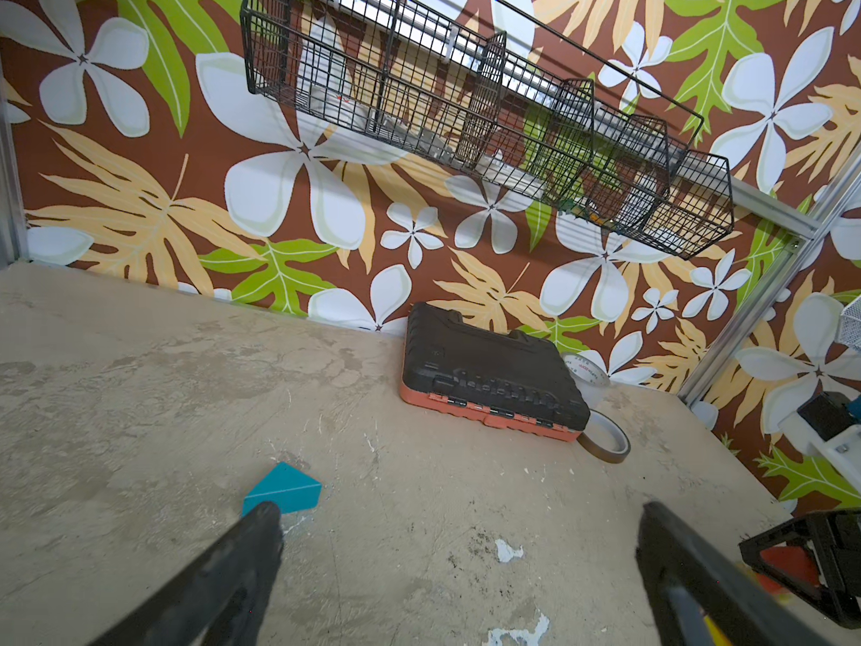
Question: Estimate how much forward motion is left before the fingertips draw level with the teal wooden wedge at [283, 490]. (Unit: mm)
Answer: 146 millimetres from the fingertips.

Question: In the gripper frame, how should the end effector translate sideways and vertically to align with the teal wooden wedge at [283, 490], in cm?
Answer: You'd move 14.1 centimetres to the left and 16.2 centimetres down.

